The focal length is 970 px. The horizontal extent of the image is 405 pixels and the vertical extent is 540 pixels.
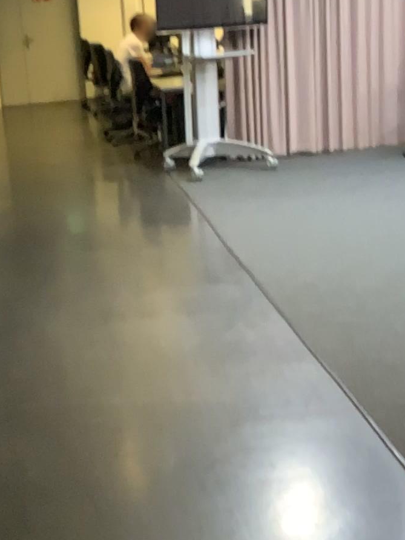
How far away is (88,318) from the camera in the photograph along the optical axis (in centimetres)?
496

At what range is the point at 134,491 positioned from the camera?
10.5 feet

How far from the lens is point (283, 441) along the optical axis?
3.52 m

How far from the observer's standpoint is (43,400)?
13.0ft

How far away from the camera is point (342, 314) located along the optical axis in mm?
4825

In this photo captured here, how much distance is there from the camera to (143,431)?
3642 mm
